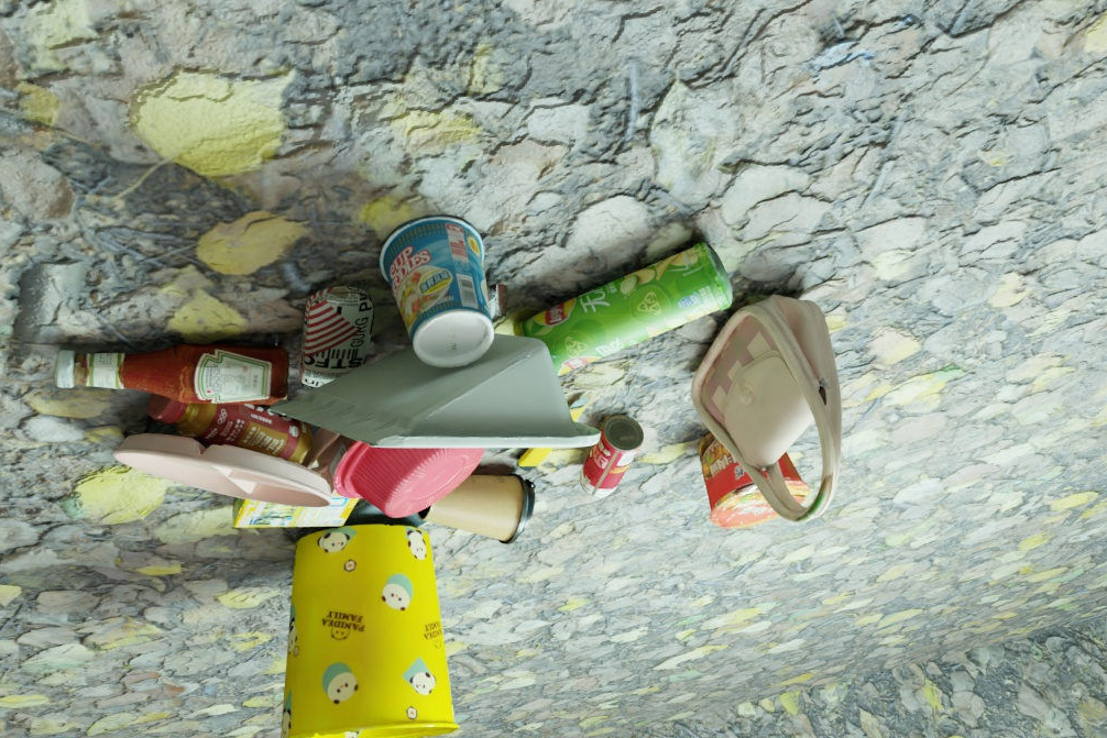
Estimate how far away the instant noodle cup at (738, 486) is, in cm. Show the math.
Opposite edges: (705, 485), (808, 485)
Actual span parallel to the image plane: about 14.1 cm
Span in pixels = 808 - 705 = 103 px
Focal length: about 1010 px
Distance = focal length * actual span / span in pixels = 1010 * 14.1 / 103 = 138.3 cm
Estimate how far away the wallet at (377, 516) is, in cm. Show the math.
Opposite edges: (345, 519), (424, 522)
Actual span parallel to the image plane: about 10.6 cm
Span in pixels = sqrt((424 - 345)^2 + (522 - 519)^2) = 79 px
Distance = focal length * actual span / span in pixels = 1010 * 10.6 / 79 = 135.5 cm
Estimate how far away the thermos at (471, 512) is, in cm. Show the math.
Opposite edges: (434, 503), (524, 527)
Actual span parallel to the image plane: about 12.1 cm
Span in pixels = sqrt((524 - 434)^2 + (527 - 503)^2) = 93 px
Distance = focal length * actual span / span in pixels = 1010 * 12.1 / 93 = 131.4 cm
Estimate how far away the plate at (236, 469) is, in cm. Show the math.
Opposite edges: (117, 447), (331, 494)
Actual span parallel to the image plane: about 23.2 cm
Span in pixels = sqrt((331 - 117)^2 + (494 - 447)^2) = 219 px
Distance = focal length * actual span / span in pixels = 1010 * 23.2 / 219 = 107.0 cm
